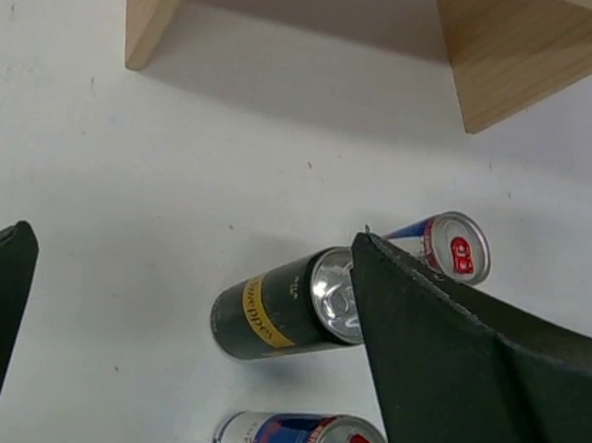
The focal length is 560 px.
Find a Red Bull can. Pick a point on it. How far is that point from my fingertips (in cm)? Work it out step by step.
Where the fingertips would meet: at (191, 242), depth ≈ 14.9 cm
Red Bull can: at (448, 242), depth ≈ 37.0 cm
Ahead = object depth − fingertip depth = 37.0 − 14.9 = 22.1 cm
Right of the fingertips ≈ 16.2 cm
Down from the fingertips ≈ 2.7 cm
Distance = √(ahead² + right² + down²) = √(22.1² + 16.2² + 2.7²) = 27.5 cm
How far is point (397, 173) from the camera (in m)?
0.554
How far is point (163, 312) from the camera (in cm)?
41.3
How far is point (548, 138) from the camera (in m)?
0.675
